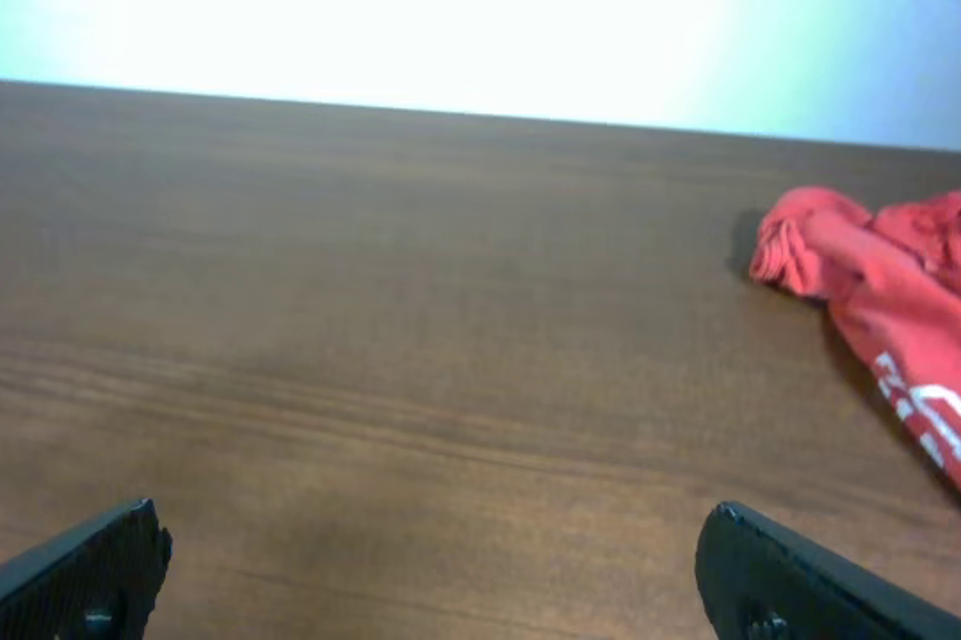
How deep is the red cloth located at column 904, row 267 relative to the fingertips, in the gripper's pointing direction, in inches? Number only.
9.4

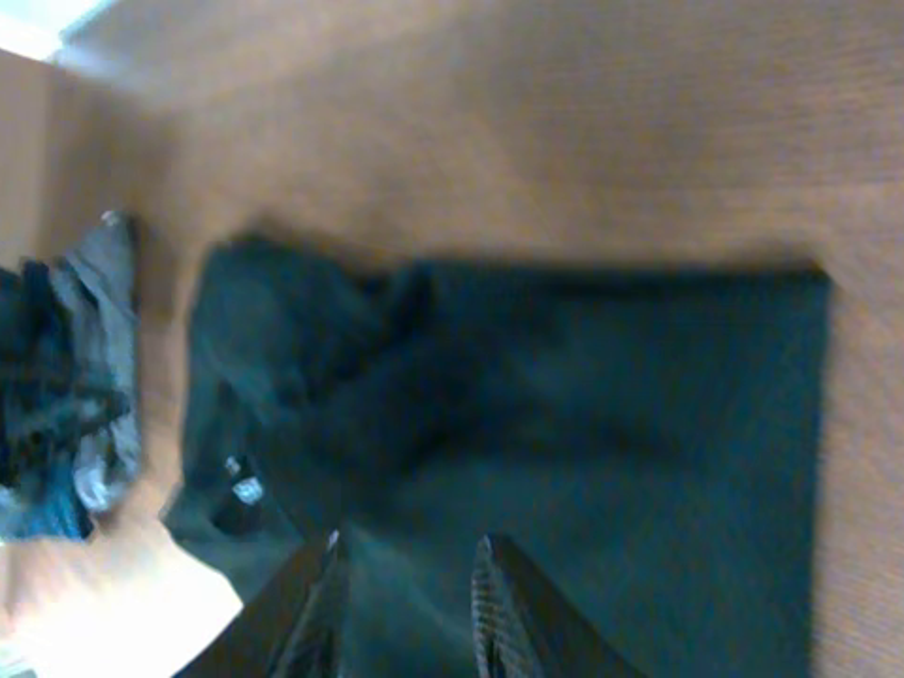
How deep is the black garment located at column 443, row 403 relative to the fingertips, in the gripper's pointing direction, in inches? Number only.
6.7

